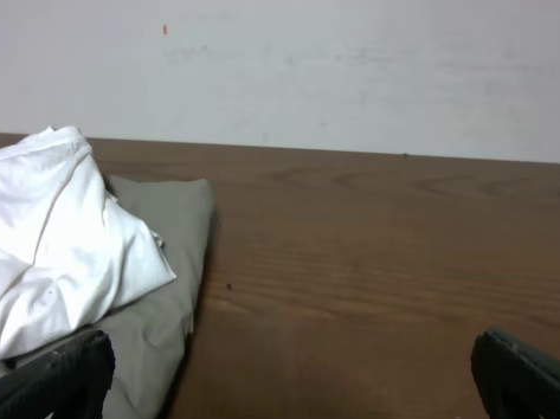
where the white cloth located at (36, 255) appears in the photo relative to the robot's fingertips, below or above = above
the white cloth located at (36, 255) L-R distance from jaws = 0.170 meters left
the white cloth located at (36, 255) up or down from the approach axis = down
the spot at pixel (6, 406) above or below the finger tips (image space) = below
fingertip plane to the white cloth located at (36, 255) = 0.142 meters
